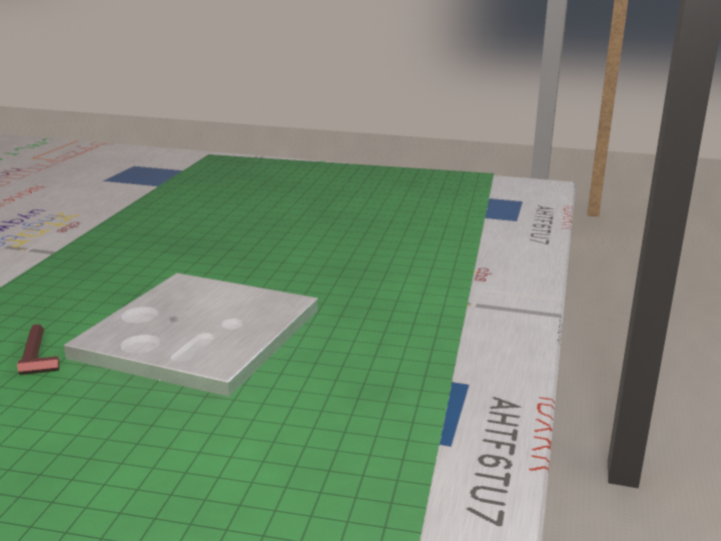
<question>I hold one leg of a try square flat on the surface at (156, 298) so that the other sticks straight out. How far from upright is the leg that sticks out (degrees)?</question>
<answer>0</answer>
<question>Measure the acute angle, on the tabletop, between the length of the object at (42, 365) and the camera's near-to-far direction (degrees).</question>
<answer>15</answer>
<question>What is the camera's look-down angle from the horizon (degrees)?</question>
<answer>23</answer>
